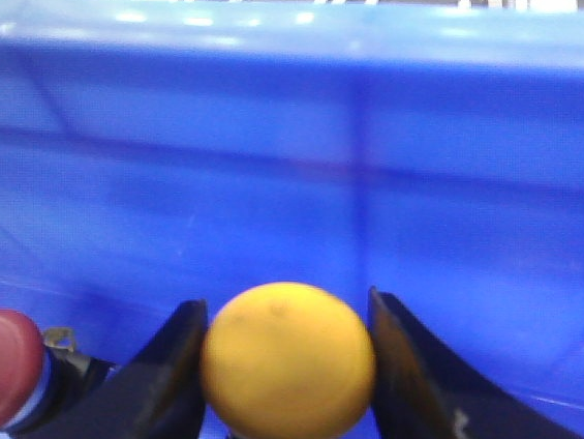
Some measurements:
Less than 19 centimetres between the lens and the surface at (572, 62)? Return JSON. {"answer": true}
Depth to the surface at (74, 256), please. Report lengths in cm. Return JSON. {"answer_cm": 20.6}
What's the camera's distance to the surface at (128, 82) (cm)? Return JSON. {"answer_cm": 10.8}
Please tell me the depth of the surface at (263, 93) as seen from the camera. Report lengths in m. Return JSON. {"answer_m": 0.102}
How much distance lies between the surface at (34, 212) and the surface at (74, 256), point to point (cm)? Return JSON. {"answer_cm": 3.3}
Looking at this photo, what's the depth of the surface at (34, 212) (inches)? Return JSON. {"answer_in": 7.0}
